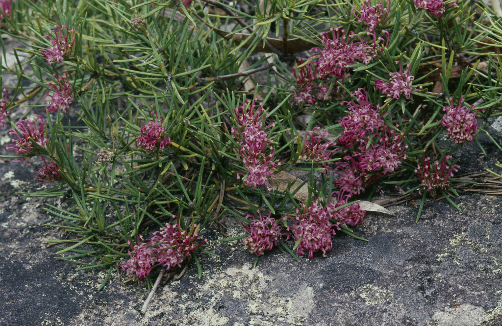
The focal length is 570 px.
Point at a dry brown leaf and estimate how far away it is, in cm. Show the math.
Location: (286, 180)
Edge pixels: (273, 175), (308, 195)
Apparent size = √((308 - 273)² + (195 - 175)²) = 40 px
Actual size ≈ 3.3 cm
Depth = focal length × actual size / apparent size = 570 × 3.3 / 40 = 47.0 cm
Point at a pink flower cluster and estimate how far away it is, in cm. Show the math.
Location: (366, 154)
Edge pixels: (363, 190), (364, 91)
Apparent size = √((364 - 363)² + (190 - 91)²) = 99 px
Actual size ≈ 7.7 cm
Depth = focal length × actual size / apparent size = 570 × 7.7 / 99 = 44.3 cm
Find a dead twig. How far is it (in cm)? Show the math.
Location: (152, 291)
Edge pixels: (141, 313), (163, 268)
Apparent size = √((163 - 141)² + (313 - 268)²) = 50 px
Actual size ≈ 3.6 cm
Depth = focal length × actual size / apparent size = 570 × 3.6 / 50 = 41.0 cm
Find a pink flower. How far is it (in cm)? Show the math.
Location: (254, 145)
Edge pixels: (247, 100), (260, 185)
Apparent size = √((260 - 247)² + (185 - 100)²) = 86 px
Actual size ≈ 6.3 cm
Depth = focal length × actual size / apparent size = 570 × 6.3 / 86 = 41.8 cm
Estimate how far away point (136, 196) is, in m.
0.468
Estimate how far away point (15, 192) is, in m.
0.535
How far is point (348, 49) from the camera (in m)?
0.448
